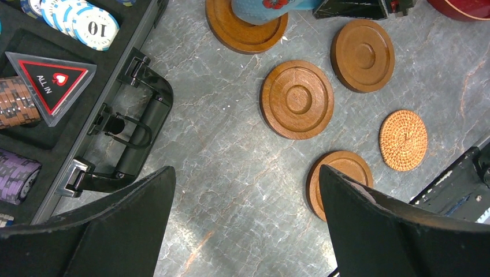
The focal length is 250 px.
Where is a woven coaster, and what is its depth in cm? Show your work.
Position in the image: (404, 132)
Opposite edges: (403, 110), (403, 171)
Size in the image = 171 - 110 = 61 px
Real size ≈ 9.8 cm
Depth = focal length × real size / size in the image = 250 × 9.8 / 61 = 40.2 cm
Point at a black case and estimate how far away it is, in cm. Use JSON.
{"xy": [53, 145], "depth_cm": 23.3}
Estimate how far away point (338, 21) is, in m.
0.370
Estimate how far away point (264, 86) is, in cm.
32.6
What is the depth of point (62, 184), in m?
0.230
